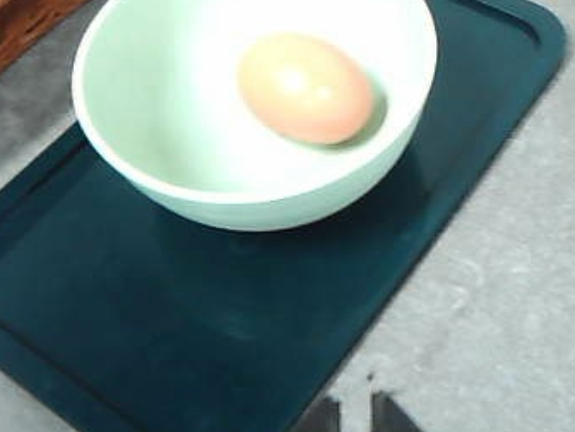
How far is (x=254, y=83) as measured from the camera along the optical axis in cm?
30.7

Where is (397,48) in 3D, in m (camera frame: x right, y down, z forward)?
(0.043, -0.066, 0.304)

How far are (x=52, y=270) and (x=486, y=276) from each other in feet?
0.567

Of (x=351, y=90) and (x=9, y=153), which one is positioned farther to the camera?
(x=9, y=153)

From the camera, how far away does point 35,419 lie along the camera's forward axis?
28.9 cm

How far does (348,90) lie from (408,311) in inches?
3.45

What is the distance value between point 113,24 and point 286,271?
11.8cm

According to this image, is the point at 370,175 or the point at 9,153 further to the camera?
the point at 9,153

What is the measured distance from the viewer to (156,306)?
11.99 inches

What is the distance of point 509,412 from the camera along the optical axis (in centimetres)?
26.7

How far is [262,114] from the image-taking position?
1.008 feet

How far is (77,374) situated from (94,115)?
9.5 centimetres

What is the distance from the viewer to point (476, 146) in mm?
321

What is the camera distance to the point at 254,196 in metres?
0.255

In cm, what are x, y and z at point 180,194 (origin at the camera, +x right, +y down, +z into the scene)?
(-3.5, -0.7, 26.0)

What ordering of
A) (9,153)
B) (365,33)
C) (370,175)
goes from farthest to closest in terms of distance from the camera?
(9,153)
(365,33)
(370,175)

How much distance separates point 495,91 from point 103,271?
184 millimetres

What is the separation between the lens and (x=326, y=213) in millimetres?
279

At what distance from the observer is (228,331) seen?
0.294m

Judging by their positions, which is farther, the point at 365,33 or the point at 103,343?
the point at 365,33

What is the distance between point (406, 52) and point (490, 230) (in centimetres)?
7.8

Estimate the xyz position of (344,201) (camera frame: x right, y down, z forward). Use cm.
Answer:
(2.0, -0.5, 27.5)

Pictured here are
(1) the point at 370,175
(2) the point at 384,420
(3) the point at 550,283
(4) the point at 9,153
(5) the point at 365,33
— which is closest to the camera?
(2) the point at 384,420
